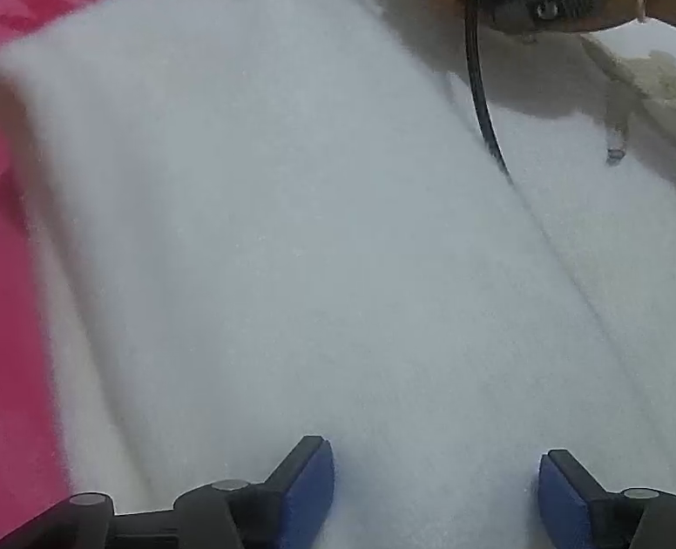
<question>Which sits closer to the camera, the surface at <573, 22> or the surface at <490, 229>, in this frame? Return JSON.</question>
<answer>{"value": "surface at <490, 229>"}</answer>
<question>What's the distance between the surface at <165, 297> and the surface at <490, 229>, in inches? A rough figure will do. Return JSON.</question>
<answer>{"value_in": 4}</answer>
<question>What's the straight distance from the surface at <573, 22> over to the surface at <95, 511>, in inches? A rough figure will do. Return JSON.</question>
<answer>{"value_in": 8}</answer>
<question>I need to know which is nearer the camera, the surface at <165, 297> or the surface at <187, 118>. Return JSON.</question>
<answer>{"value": "surface at <165, 297>"}</answer>
